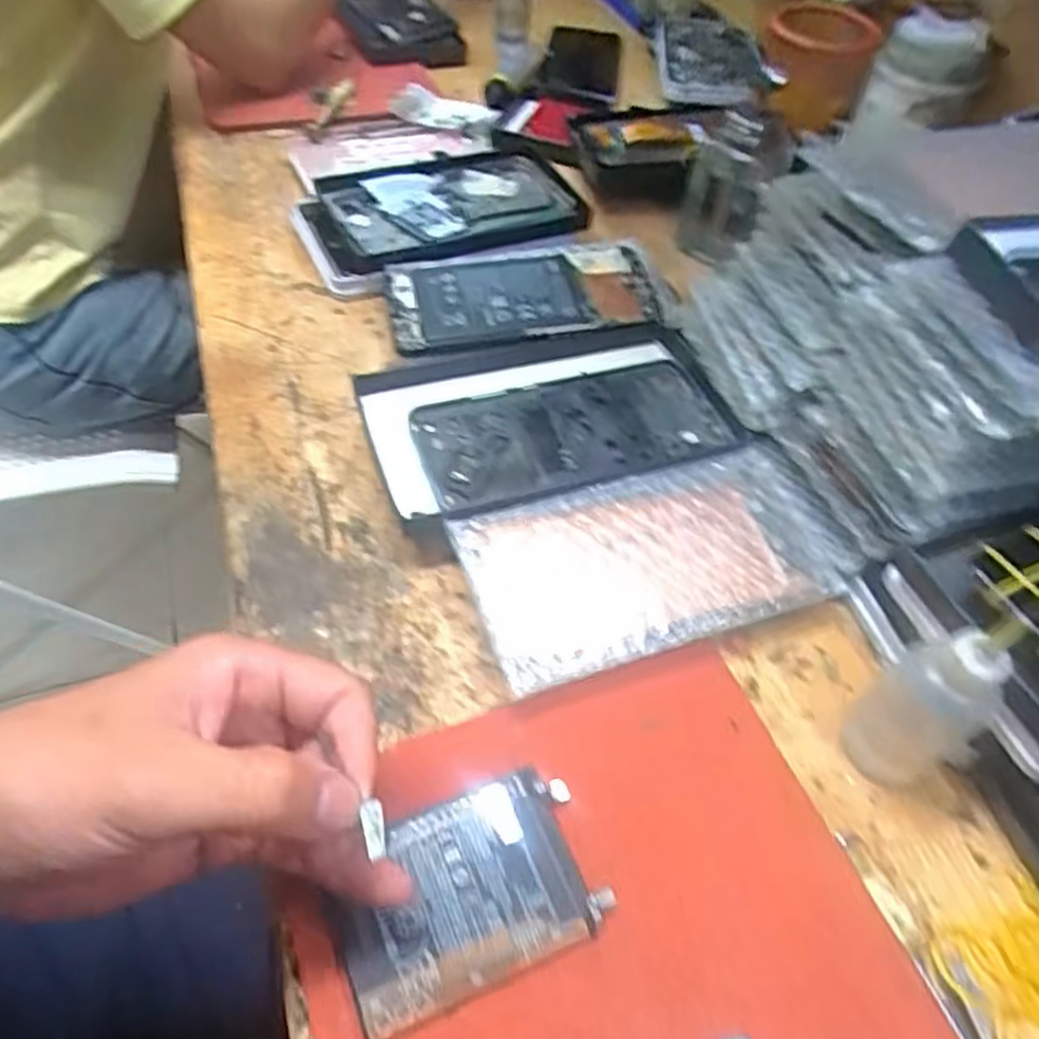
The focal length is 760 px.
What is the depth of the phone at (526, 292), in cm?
47.4
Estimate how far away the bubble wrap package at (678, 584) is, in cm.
35.9
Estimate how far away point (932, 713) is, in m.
0.276
